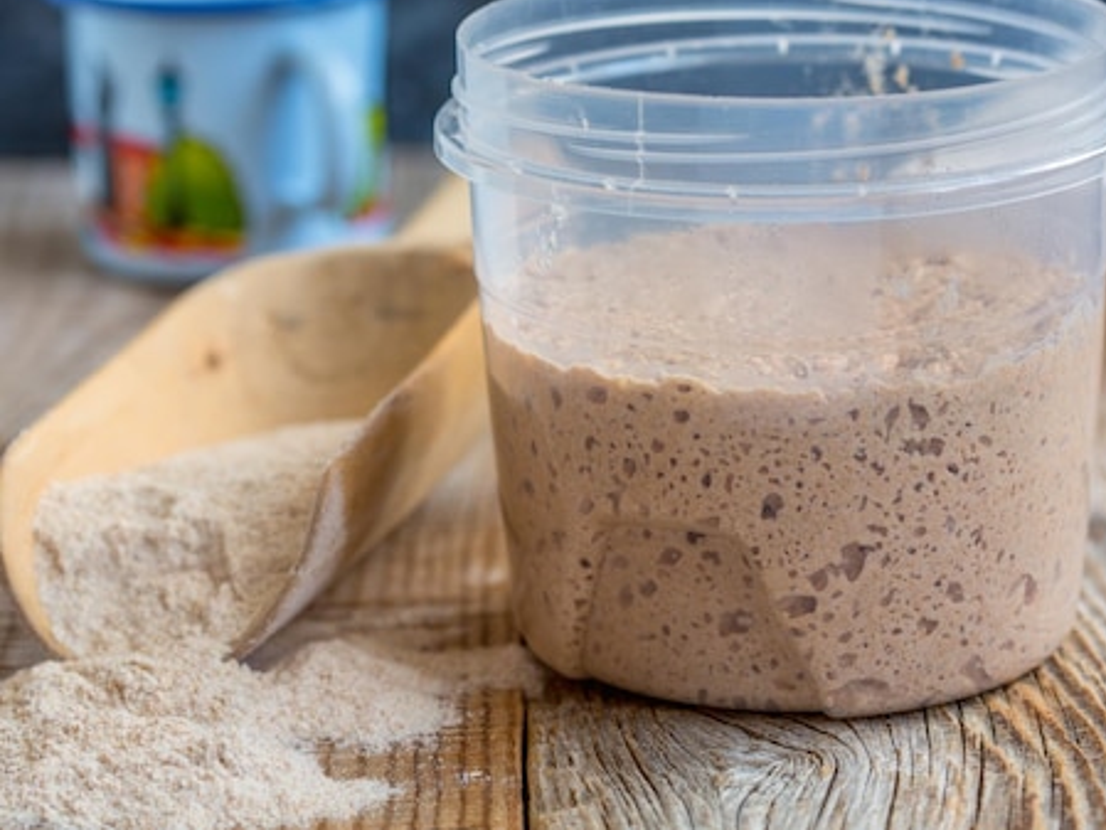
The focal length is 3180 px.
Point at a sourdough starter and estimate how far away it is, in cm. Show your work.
Position in the image: (794, 464)
Edges: (498, 449), (1085, 479)
Span in the image = sqrt((1085 - 498)^2 + (479 - 449)^2) = 588 px
True span: about 9.4 cm
Distance = focal length * true span / span in the image = 3180 * 9.4 / 588 = 50.8 cm
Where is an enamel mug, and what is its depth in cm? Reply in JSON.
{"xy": [225, 92], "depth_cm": 71.6}
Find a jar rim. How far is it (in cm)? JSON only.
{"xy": [791, 146], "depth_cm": 49.5}
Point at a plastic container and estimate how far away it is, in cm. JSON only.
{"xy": [791, 323], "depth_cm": 50.1}
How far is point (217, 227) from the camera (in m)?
0.730
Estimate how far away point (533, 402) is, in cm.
52.0
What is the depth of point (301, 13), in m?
0.713
